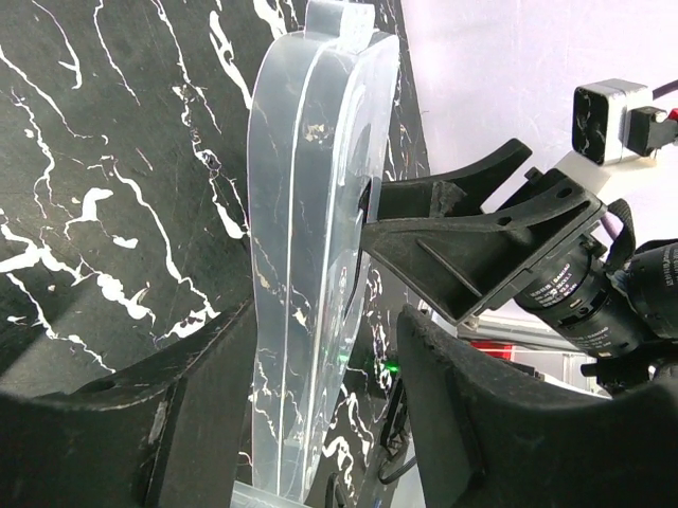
Along the viewing direction, how far away is the spot at (630, 201) in meters?
~0.539 m
is the spot at (553, 272) nearer to camera compared to the spot at (177, 363)
nope
What is the Euclidean distance between the spot at (290, 161) and the spot at (308, 205) in meters?
~0.018 m
distance from camera to the spot at (433, 342) in meters?
~0.100 m
how far apart the spot at (396, 123) and the spot at (433, 342)
Answer in meters.
~0.384 m
Depth-wise, the spot at (396, 123) or the spot at (290, 161): which comes first?
the spot at (290, 161)
Q: distance between the spot at (553, 272) and the spot at (177, 363) in meters?
~0.233 m
Tell me the distance from the viewpoint to the spot at (308, 205). Answer in meters.
~0.156 m
